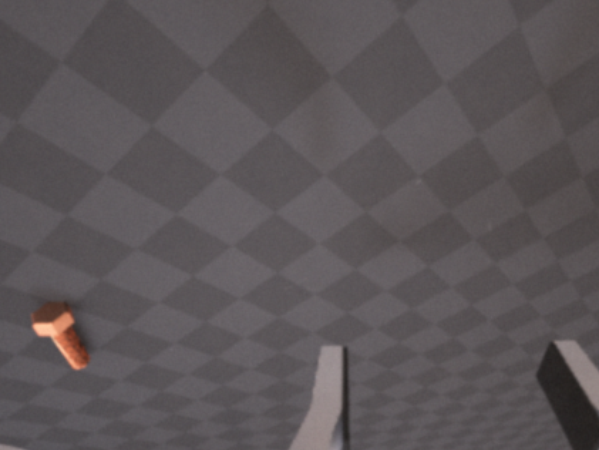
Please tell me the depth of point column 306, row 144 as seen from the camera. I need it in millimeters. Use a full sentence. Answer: Point column 306, row 144 appears at a camera distance of 125mm.
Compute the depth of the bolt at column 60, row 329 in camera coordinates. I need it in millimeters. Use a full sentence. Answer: The estimated depth of the bolt at column 60, row 329 from the camera is 177mm.
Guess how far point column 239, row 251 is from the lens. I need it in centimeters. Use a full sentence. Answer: Along the camera's viewing axis, point column 239, row 251 is 16.2cm out.
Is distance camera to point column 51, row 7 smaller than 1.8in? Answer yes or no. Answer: No
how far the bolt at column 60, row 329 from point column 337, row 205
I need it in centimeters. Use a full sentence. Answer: Measured point to point, the bolt at column 60, row 329 and point column 337, row 205 are 13.6cm apart.
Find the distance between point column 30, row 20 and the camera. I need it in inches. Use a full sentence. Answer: Along the camera's viewing axis, point column 30, row 20 is 3.9in out.
